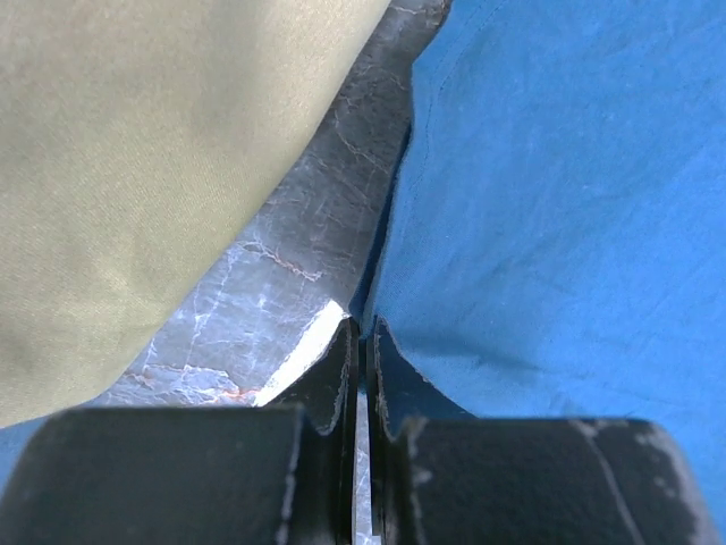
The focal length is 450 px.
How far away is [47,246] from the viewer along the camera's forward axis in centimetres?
8.7

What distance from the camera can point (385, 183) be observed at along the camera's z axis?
18.8 cm

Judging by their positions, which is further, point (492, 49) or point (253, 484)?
point (492, 49)

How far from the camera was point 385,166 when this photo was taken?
0.611 feet

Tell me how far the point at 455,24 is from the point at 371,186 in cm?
7.2

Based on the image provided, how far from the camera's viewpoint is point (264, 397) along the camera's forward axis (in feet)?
0.678

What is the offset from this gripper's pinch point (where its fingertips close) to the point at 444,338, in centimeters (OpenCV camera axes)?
(3.7, 1.2, 6.4)

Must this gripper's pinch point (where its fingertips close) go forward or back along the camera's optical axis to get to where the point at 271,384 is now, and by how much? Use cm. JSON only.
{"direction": "forward", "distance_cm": 5.6}

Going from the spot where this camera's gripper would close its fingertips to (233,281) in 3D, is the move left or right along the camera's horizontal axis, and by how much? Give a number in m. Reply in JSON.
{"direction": "left", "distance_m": 0.056}

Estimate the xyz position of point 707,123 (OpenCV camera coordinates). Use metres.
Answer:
(0.157, -0.070, 0.204)

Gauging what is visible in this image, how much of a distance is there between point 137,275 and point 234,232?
0.102 ft

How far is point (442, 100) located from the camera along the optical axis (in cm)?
18.3

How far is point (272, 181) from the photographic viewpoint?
126mm

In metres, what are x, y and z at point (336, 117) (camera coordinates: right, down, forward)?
(-0.013, -0.062, 0.176)

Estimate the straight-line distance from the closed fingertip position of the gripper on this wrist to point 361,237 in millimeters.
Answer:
56

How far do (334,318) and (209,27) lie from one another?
0.140 metres

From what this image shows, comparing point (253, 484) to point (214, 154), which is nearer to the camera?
point (253, 484)

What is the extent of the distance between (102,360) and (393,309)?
11.7cm

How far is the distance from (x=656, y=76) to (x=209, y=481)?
0.782 ft

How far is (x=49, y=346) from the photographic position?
4.11 inches

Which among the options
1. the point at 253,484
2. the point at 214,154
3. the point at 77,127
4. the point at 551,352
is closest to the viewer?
the point at 253,484

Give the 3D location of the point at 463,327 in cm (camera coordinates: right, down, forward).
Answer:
(4.5, 2.6, 21.5)

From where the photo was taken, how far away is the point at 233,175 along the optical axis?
0.110m

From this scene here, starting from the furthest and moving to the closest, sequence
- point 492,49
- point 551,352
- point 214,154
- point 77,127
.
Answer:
point 551,352, point 492,49, point 214,154, point 77,127

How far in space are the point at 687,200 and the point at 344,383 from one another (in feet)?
0.692

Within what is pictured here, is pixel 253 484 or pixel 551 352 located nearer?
pixel 253 484

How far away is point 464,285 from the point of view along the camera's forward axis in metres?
0.208
